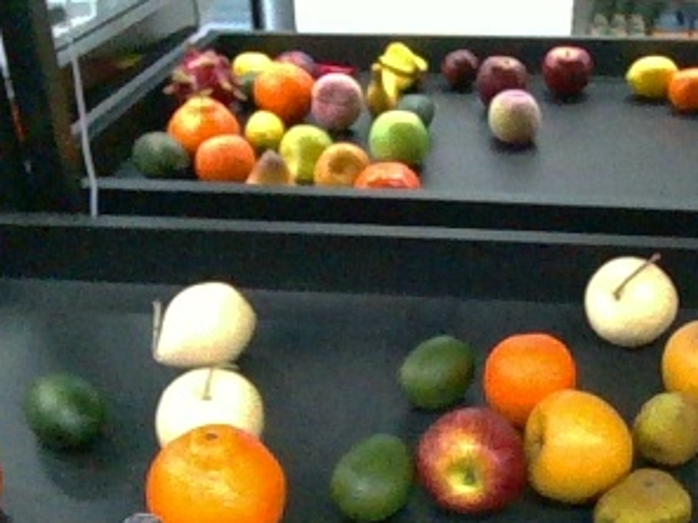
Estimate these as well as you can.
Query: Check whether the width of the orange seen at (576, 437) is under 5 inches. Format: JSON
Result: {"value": true}
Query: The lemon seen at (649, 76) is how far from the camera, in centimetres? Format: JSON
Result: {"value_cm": 167.0}
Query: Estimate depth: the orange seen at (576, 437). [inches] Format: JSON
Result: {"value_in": 27.9}
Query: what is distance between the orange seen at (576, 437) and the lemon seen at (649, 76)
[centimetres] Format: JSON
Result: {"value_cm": 113.2}
